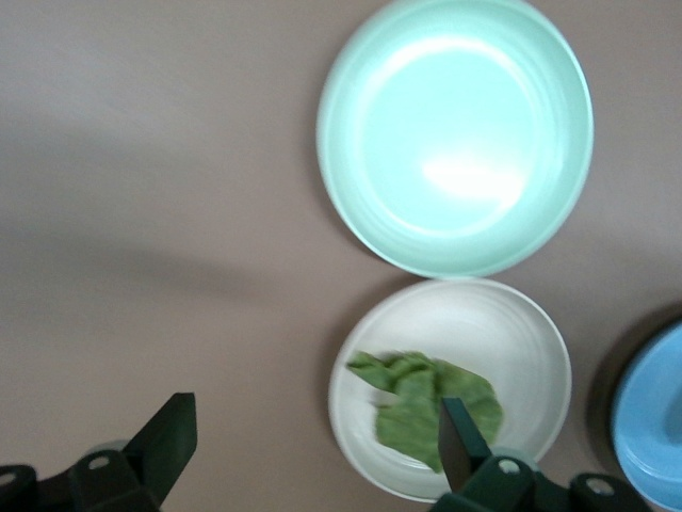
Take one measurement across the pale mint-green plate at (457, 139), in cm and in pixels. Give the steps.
Actual span ≈ 20.6 cm
Edges: (317, 138), (593, 138)
Span in pixels = 593 - 317 = 276 px
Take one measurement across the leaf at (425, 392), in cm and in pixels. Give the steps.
Actual span ≈ 8.8 cm
Edges: (400, 452), (440, 360)
Span in pixels = sqrt((440 - 400)^2 + (452 - 360)^2) = 100 px
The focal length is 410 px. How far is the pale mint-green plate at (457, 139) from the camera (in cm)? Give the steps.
Depth = focal length * actual span / span in pixels = 410 * 20.6 / 276 = 30.6 cm
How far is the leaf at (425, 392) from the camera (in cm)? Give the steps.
Depth = focal length * actual span / span in pixels = 410 * 8.8 / 100 = 36.1 cm
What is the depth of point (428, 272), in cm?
30.8
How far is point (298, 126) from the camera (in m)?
0.306
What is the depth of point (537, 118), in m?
0.313
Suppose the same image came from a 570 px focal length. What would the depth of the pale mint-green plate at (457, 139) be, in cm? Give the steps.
Depth = focal length * actual span / span in pixels = 570 * 20.6 / 276 = 42.5 cm
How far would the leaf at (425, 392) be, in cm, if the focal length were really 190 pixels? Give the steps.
Depth = focal length * actual span / span in pixels = 190 * 8.8 / 100 = 16.7 cm
